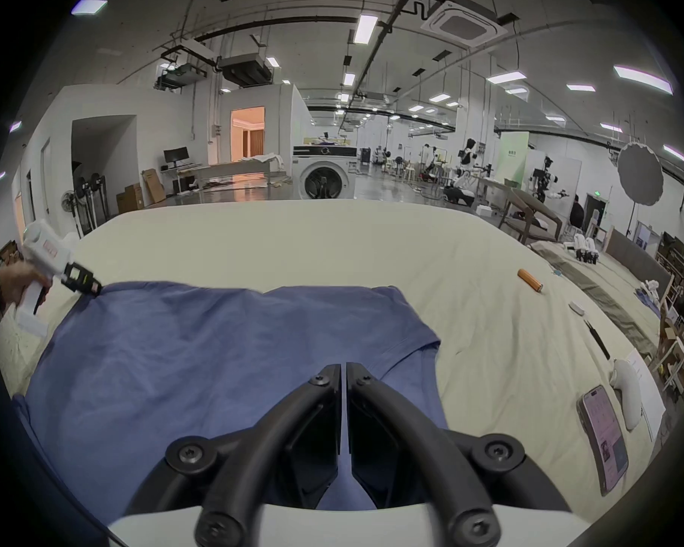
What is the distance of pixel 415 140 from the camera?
6.537 m

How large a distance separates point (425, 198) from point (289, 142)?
4386mm

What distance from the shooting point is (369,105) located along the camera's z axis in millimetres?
6223

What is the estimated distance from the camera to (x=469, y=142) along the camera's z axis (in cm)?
358.3

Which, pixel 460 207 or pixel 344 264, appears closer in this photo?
pixel 344 264

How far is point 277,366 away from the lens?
20.3 centimetres

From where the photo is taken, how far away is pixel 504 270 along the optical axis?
416mm

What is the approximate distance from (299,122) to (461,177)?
5.515 meters

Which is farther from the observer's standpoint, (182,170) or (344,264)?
(182,170)

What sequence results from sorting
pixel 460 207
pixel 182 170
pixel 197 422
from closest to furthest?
pixel 197 422 → pixel 182 170 → pixel 460 207

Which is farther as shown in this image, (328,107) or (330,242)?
(328,107)

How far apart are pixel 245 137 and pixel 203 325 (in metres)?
7.613

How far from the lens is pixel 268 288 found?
0.326 meters

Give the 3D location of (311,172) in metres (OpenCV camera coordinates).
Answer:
(-0.284, -0.935, 1.842)

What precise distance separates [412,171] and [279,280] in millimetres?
7841

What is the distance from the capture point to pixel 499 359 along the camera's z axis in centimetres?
21.1

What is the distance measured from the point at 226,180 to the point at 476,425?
7.459 m

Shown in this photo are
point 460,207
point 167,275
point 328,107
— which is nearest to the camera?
point 167,275

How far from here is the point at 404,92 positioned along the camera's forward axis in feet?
19.459

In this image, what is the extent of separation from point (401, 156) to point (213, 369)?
8.147 meters

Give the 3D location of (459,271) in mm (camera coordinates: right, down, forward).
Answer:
(239, -3, 395)

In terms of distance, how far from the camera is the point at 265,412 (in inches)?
6.34

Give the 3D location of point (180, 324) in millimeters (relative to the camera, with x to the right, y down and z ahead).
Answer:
(-217, 68, 229)
